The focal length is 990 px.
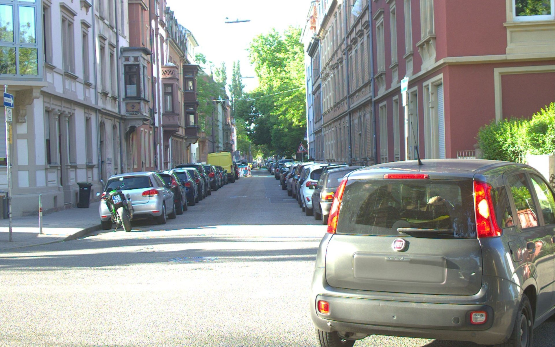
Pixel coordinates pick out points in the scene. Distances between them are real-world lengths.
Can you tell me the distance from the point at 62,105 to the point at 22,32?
12.2 feet

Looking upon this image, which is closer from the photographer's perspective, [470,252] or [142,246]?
[470,252]

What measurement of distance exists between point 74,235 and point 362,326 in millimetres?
16992

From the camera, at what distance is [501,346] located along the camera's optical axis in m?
6.79

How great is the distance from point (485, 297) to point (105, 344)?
10.9ft

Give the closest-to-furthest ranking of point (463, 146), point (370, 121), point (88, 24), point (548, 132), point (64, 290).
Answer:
point (64, 290)
point (548, 132)
point (463, 146)
point (88, 24)
point (370, 121)

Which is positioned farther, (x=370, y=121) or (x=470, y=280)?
(x=370, y=121)

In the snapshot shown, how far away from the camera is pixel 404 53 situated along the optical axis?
37.4 metres

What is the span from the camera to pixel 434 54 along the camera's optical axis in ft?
99.0

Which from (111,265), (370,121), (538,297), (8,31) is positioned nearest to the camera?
(538,297)

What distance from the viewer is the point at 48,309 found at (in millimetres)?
10393

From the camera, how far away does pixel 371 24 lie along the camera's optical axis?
1884 inches

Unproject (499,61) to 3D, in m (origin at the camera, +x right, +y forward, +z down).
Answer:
(5.93, 26.19, -2.84)

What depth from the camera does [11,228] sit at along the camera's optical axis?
2473 cm

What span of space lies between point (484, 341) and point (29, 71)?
24.1 meters

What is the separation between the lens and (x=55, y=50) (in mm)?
33248

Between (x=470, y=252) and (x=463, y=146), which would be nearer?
(x=470, y=252)

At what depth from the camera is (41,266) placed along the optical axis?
1493 centimetres

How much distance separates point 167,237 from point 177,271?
290 inches

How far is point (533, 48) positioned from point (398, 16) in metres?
12.6

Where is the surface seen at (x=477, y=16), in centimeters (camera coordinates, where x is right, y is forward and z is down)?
(535, 2629, -403)

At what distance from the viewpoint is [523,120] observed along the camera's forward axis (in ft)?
85.8

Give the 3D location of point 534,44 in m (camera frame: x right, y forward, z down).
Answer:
(6.80, 26.04, -3.26)
